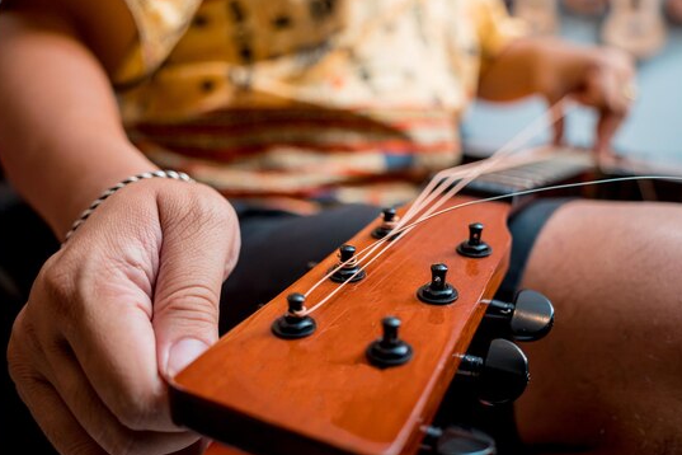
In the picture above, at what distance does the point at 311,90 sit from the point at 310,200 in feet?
0.43

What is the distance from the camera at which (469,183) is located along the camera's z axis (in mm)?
566

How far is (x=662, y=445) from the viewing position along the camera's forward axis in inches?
14.8

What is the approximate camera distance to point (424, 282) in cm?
36

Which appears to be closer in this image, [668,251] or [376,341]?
[376,341]

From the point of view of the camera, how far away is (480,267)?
0.38 meters

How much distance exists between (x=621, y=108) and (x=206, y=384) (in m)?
0.99

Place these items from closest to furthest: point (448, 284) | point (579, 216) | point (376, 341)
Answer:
point (376, 341) → point (448, 284) → point (579, 216)

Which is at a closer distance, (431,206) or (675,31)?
(431,206)

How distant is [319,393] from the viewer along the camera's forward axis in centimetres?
26

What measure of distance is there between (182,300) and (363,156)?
0.45m

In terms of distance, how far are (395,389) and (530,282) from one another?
24cm

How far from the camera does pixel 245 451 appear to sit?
0.26 metres

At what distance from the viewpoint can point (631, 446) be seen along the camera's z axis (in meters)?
0.38

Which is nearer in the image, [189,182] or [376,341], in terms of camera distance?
[376,341]

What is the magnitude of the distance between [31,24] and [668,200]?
34.8 inches

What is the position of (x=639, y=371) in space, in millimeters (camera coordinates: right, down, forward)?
(197, 95, 394)

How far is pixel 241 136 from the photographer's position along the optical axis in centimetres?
70

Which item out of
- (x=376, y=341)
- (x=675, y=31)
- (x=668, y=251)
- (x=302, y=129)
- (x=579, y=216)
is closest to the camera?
(x=376, y=341)

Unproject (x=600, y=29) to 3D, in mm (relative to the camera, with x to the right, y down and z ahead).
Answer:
(771, -588, 1763)

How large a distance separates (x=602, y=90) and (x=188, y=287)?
3.10 ft

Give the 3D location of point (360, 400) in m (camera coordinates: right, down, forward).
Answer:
(0.01, 0.07, 0.26)

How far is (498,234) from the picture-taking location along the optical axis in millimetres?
436
